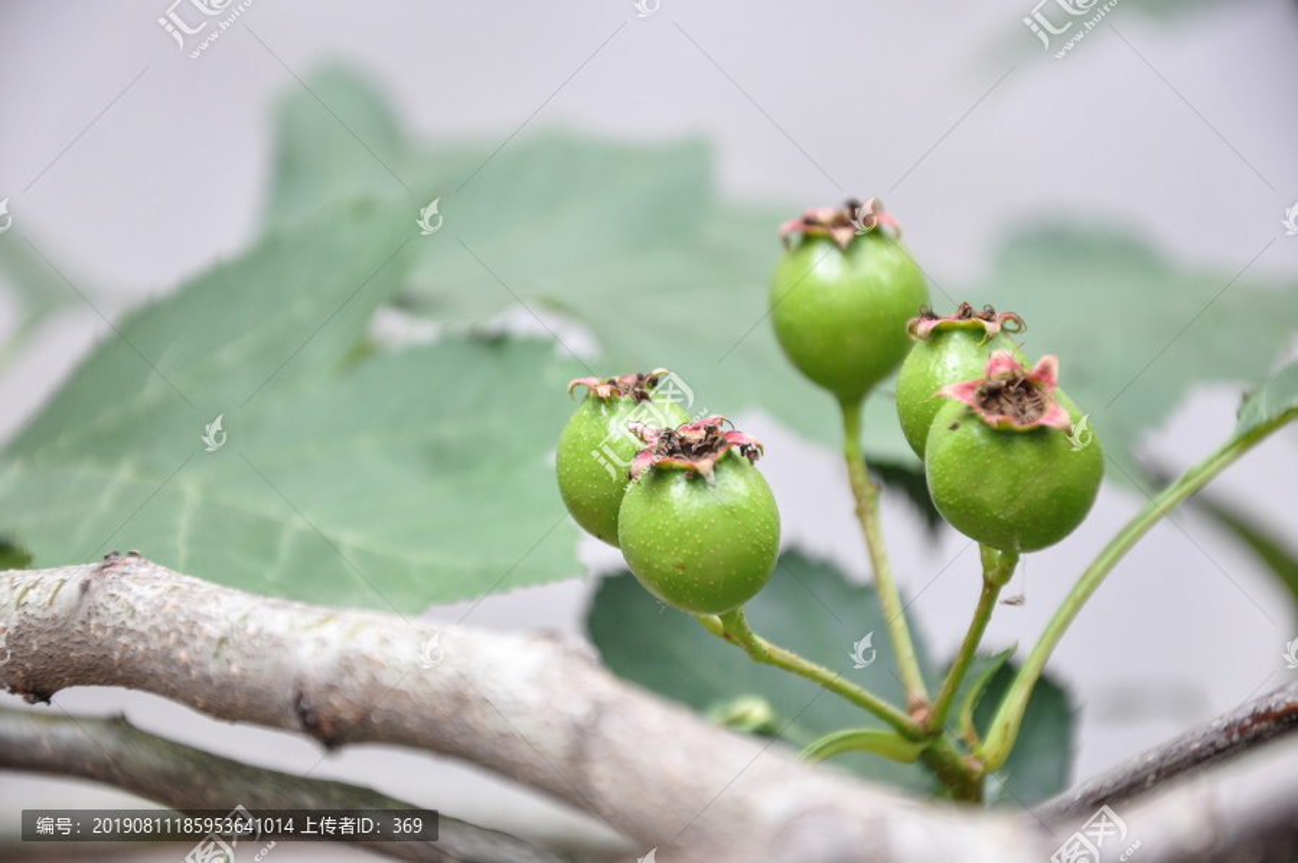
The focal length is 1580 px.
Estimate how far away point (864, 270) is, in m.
0.14
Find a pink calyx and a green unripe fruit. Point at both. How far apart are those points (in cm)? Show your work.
Pink calyx: pixel (691, 446), depth: about 11.9 cm
Green unripe fruit: pixel (845, 299), depth: about 13.8 cm
Offset across the image: about 1.9 cm
Depth offset = 13.8 - 11.9 = 1.9 cm
Total distance = sqrt(offset across the image^2 + depth offset^2) = sqrt(1.9^2 + 1.9^2) = 2.7 cm
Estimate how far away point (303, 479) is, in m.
0.18
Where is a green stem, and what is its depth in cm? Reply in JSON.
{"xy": [1092, 583], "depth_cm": 13.6}
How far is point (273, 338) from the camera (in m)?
0.19
